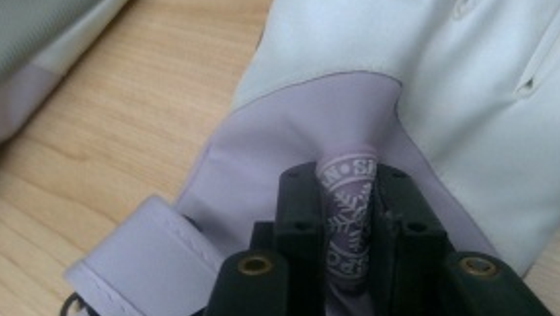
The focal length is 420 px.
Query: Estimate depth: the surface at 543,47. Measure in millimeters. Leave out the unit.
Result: 103
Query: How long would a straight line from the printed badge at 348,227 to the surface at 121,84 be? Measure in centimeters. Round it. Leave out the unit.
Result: 13
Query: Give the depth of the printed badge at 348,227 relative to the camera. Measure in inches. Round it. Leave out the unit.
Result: 4
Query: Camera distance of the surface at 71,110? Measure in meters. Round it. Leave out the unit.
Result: 0.18
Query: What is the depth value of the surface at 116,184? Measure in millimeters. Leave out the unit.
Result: 157
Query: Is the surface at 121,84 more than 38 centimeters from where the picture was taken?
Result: no
